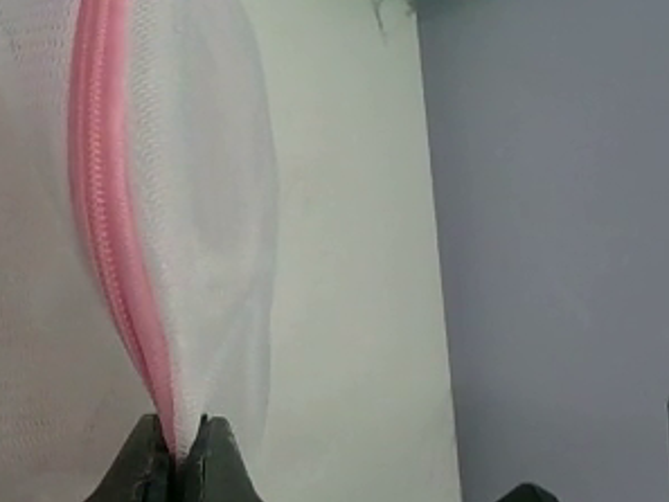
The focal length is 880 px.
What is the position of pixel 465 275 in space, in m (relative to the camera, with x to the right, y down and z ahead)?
(0.116, 0.023, 0.805)

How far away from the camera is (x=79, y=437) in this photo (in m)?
0.15

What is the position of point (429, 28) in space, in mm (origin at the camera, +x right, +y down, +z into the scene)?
(82, -198, 798)

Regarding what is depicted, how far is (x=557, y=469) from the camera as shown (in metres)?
0.79

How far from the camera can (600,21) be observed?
29.52 inches

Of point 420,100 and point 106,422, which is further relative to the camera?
point 420,100

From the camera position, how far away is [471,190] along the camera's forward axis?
2.616ft

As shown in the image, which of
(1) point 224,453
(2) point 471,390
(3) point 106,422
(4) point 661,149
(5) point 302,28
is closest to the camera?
(1) point 224,453

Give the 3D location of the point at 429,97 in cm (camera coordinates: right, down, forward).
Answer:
(8.3, -13.7, 80.3)

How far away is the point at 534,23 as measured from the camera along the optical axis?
30.20 inches

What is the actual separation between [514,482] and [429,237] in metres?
0.24

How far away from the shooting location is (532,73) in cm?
77.1

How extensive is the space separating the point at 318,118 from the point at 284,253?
105mm

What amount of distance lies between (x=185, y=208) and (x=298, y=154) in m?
0.38

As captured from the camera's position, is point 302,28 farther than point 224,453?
Yes

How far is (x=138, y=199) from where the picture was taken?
13.2 cm

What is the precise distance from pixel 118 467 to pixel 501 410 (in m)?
0.72

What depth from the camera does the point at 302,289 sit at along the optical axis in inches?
20.30

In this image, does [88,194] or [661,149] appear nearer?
[88,194]

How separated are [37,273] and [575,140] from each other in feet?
2.21

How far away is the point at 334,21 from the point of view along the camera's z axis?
59.2 cm

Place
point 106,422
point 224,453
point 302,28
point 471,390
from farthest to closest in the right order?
1. point 471,390
2. point 302,28
3. point 106,422
4. point 224,453

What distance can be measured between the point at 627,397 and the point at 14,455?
686 mm
